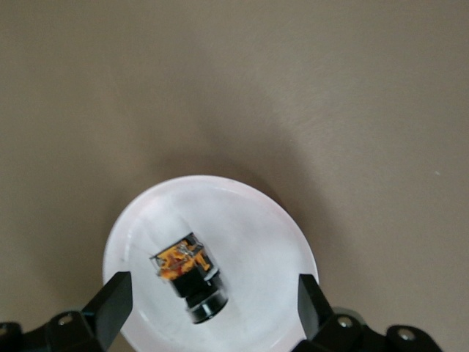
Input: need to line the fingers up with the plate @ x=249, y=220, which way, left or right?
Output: Right.
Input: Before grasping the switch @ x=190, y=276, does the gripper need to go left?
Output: Yes.
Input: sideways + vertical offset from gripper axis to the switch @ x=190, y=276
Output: 2.5 cm left, 2.5 cm down.
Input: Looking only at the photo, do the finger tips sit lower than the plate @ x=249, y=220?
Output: Yes.
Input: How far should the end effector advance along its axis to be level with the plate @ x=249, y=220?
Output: Roughly 7.4 cm.
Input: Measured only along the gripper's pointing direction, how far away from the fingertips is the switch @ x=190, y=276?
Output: Roughly 5.8 cm.
